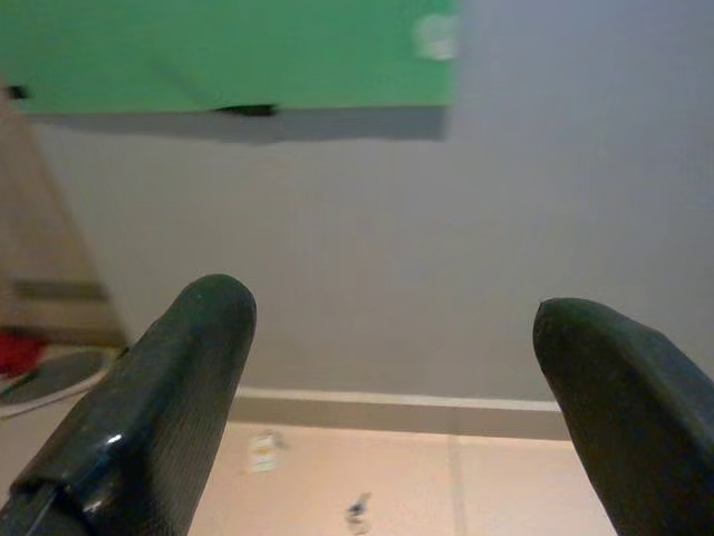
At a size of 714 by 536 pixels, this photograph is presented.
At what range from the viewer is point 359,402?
89.9 centimetres

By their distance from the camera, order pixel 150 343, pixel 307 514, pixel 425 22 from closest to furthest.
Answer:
pixel 150 343
pixel 425 22
pixel 307 514

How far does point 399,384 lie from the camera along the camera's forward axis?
875 mm

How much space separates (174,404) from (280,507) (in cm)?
87.5

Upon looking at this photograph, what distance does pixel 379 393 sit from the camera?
0.894 meters

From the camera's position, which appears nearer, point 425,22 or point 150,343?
point 150,343

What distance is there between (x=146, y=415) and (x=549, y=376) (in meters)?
0.077

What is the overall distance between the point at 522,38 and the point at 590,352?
1.752ft

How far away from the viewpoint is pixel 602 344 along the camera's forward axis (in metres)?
0.078

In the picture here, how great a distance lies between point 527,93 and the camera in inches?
21.58

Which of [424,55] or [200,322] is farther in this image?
[424,55]

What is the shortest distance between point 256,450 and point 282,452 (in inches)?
2.16

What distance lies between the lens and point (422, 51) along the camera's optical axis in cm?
52.2

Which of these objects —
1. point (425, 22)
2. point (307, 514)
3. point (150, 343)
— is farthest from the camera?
point (307, 514)

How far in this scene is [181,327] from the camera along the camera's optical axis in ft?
0.244

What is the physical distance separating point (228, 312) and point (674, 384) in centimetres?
7.3

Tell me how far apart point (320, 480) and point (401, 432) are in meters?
0.184

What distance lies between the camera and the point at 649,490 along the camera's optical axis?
0.066 m

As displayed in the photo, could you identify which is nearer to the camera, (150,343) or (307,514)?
(150,343)

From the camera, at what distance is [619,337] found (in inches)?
2.98

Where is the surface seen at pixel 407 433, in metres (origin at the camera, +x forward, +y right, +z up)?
(0.927, 0.095, -0.333)

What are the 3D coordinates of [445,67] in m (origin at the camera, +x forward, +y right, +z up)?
(0.530, 0.099, 0.235)

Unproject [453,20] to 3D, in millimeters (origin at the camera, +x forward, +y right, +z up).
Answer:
(502, 102, 275)
